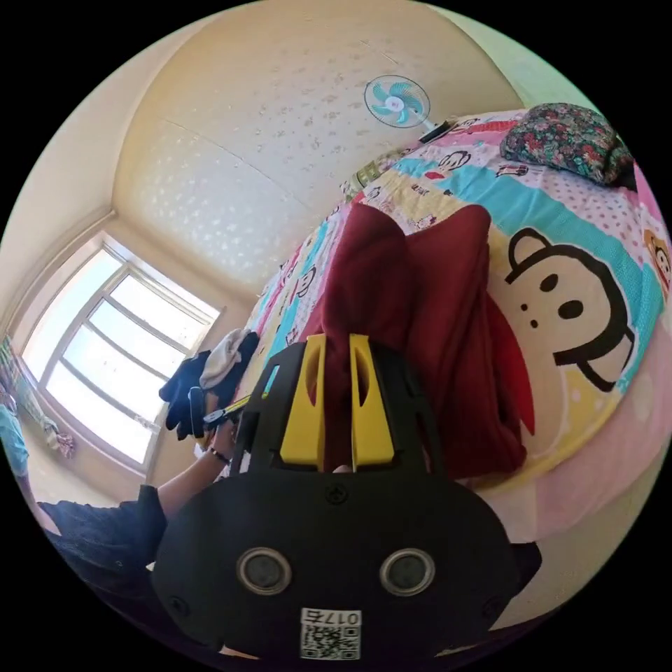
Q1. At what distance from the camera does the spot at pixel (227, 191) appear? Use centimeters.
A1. ~120.0 centimeters

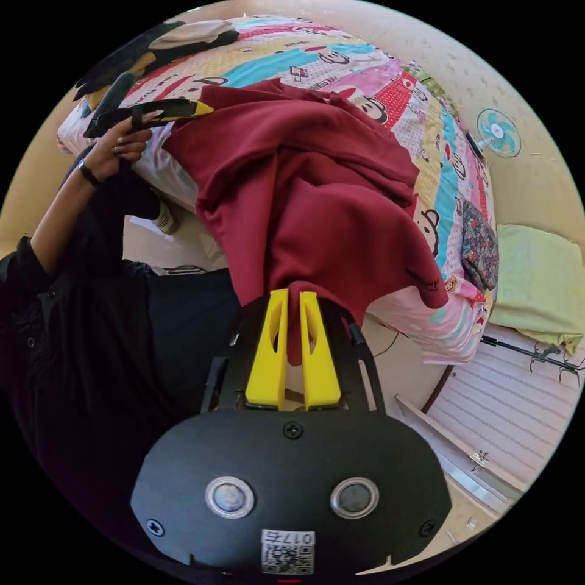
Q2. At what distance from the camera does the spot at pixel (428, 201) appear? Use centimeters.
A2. ~31.6 centimeters

